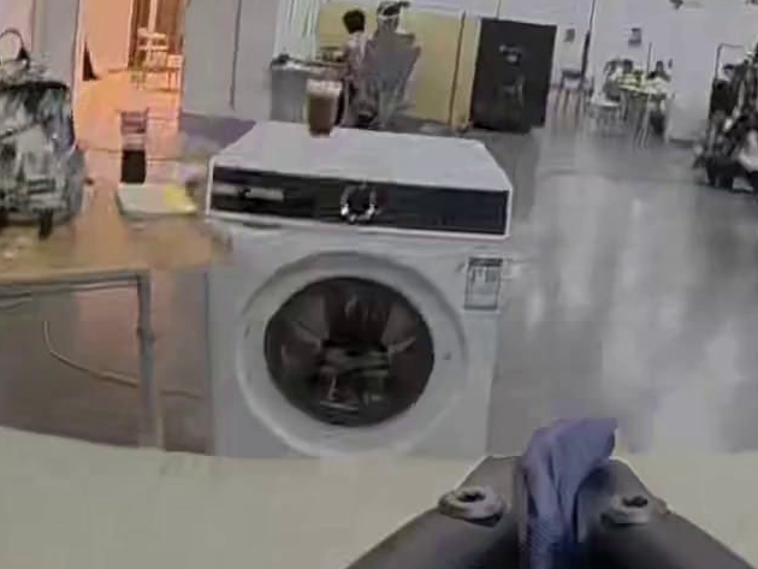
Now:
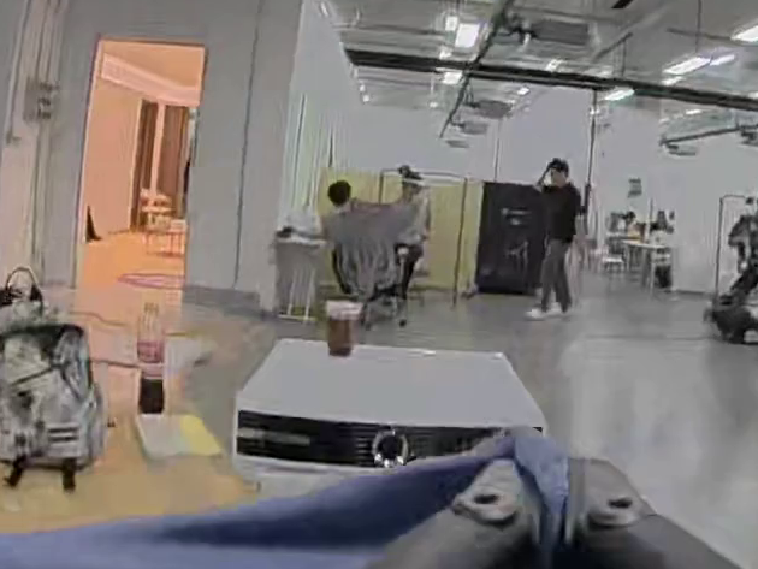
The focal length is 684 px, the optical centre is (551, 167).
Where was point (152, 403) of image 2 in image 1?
[133, 174]
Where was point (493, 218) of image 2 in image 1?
[490, 54]
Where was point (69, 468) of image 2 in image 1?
[46, 222]
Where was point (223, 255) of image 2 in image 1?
[218, 83]
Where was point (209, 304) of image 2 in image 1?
[205, 134]
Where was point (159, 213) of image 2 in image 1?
[157, 50]
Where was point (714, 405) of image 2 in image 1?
[698, 248]
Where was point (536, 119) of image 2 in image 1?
out of view
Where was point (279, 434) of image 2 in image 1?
[253, 189]
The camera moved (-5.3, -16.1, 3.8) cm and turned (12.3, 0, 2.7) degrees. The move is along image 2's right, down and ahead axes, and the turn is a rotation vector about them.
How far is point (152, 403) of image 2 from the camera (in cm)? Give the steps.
In image 1: (133, 174)
Lens distortion: too large to triangulate
Depth ≈ 123.3 cm
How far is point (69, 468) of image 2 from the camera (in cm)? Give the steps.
In image 1: (46, 222)
Lens distortion: too large to triangulate
Depth ≈ 89.3 cm
